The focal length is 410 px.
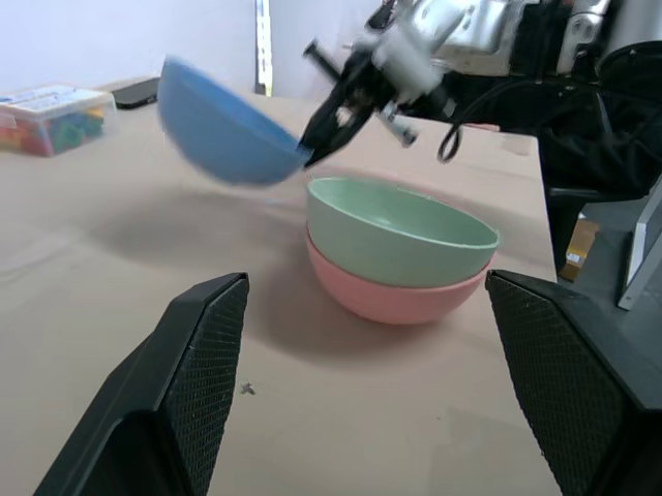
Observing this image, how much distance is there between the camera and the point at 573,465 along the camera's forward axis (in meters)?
0.067

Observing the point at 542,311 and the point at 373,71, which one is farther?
the point at 373,71

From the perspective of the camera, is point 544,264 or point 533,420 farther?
point 544,264

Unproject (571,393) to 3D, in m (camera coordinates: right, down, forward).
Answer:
(0.040, 0.024, 0.067)

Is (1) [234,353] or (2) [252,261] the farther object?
(2) [252,261]

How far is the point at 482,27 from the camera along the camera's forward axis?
0.331 meters

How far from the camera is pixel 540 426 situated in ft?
0.250

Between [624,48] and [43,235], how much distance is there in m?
0.509

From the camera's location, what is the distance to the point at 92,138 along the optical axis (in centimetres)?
58.2

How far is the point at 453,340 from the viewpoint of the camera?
0.948 ft

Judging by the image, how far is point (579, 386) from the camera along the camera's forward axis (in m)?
0.065

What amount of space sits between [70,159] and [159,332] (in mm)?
563

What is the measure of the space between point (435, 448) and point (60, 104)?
0.596 metres

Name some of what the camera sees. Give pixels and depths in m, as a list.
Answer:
- pink bowl (399,302): 0.255 m

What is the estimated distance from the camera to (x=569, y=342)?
0.068 m

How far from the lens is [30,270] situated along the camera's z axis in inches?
12.98

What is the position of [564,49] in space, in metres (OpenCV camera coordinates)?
(0.185, -0.161, 0.322)

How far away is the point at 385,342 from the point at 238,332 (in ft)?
0.670
